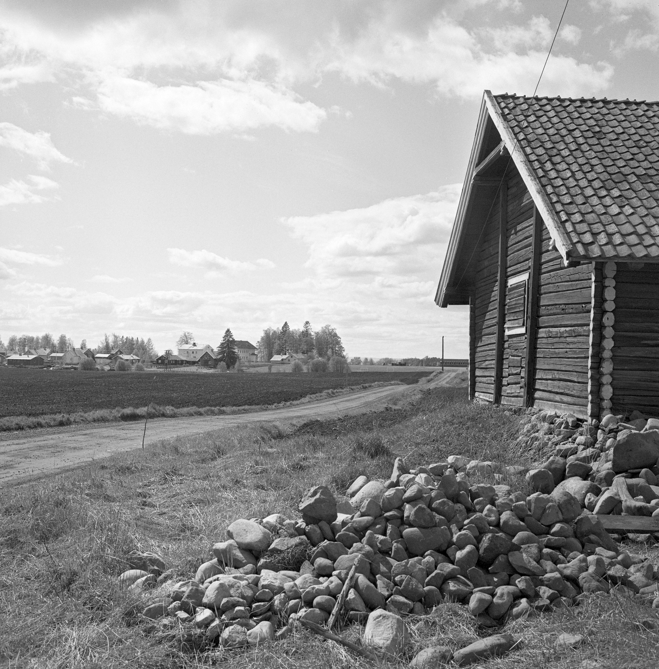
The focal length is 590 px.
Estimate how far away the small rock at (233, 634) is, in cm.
446.1
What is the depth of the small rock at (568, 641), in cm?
412.1
